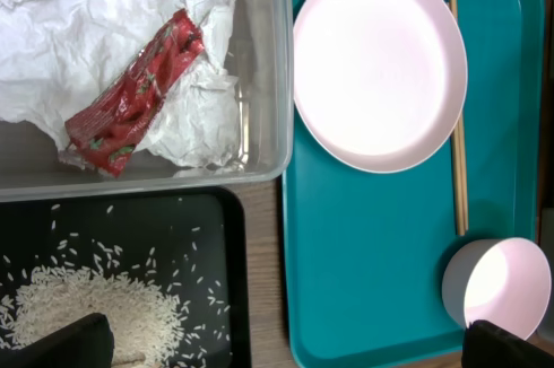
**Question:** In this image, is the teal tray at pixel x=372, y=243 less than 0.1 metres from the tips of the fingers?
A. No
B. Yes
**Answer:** A. No

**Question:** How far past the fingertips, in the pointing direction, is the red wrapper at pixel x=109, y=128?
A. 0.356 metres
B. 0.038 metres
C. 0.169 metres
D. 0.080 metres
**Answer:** C. 0.169 metres

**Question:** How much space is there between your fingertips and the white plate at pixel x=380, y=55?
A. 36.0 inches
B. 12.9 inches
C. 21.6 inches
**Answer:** B. 12.9 inches

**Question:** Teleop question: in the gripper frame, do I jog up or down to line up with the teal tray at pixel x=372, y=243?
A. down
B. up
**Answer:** A. down

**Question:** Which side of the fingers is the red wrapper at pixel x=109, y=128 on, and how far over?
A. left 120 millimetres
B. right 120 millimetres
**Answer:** A. left 120 millimetres

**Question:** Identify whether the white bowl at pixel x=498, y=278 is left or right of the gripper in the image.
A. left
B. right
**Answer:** B. right

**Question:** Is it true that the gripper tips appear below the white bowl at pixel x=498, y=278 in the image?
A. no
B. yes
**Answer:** B. yes

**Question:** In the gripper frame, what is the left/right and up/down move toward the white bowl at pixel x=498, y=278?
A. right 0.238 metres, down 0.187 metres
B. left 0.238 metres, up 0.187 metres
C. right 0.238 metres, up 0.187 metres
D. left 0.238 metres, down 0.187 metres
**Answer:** A. right 0.238 metres, down 0.187 metres

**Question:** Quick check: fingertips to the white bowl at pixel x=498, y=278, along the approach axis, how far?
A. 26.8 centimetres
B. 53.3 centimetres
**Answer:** A. 26.8 centimetres

